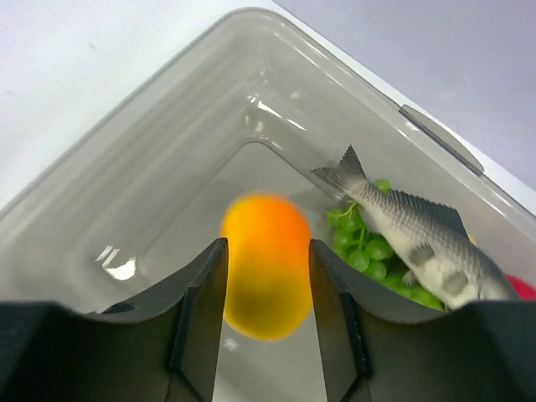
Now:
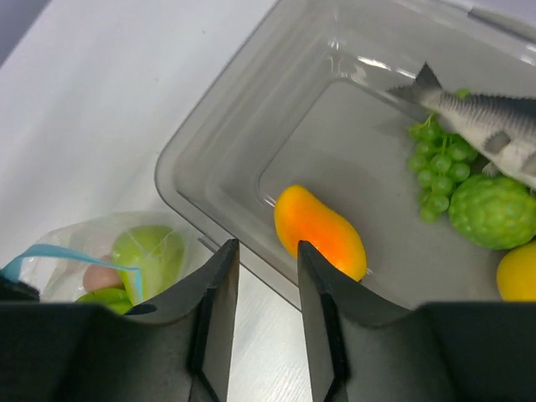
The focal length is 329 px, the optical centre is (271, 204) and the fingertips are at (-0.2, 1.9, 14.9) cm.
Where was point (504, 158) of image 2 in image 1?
[426, 272]
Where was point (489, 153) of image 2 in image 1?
[412, 264]
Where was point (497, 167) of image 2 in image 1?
[416, 277]
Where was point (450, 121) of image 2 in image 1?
[374, 217]
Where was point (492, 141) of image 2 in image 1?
[418, 254]
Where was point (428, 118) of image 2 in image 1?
[350, 207]
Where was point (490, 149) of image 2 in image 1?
[414, 261]
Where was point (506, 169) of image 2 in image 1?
[426, 283]
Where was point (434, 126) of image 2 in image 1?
[355, 217]
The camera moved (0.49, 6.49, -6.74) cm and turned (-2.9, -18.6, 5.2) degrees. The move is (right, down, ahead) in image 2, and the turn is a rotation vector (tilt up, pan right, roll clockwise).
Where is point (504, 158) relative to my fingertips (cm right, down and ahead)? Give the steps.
In image 1: (426, 272)
Lens distortion: small
Corrected for the turn = (426, 272) rotated by (2.9, 18.6, -5.2) degrees = (591, 246)
Disparity in y = 246 - 158 = 88 px
Pixels from centre = 246 - 204 = 42 px
Depth = (focal length * move down - pixels from centre * move ahead) / disparity = (329 * 6.49 - 42 * (-6.74)) / 88 = (2135.21 - (-283.08)) / 88 = 2418.29 / 88 = 27.5 cm
Right of the camera ~ 19.8 cm
Down from the camera ~ -3.9 cm
Offset = (right, down, depth) - fingertips = (19.8, -3.9, 27.5) - (-0.2, 1.9, 14.9) = (20.0, -5.8, 12.6) cm
Between the fingers? no
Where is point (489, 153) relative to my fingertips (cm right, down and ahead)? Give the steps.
In image 1: (412, 264)
Lens distortion: small
Corrected for the turn = (412, 264) rotated by (2.9, 18.6, -5.2) degrees = (569, 237)
Disparity in y = 237 - 153 = 84 px
Pixels from centre = 237 - 204 = 33 px
Depth = (focal length * move down - pixels from centre * move ahead) / disparity = (329 * 6.49 - 33 * (-6.74)) / 84 = (2135.21 - (-222.42)) / 84 = 2357.63 / 84 = 28.1 cm
Right of the camera ~ 18.9 cm
Down from the camera ~ -4.4 cm
Offset = (right, down, depth) - fingertips = (18.9, -4.4, 28.1) - (-0.2, 1.9, 14.9) = (19.1, -6.3, 13.2) cm
Between the fingers? no
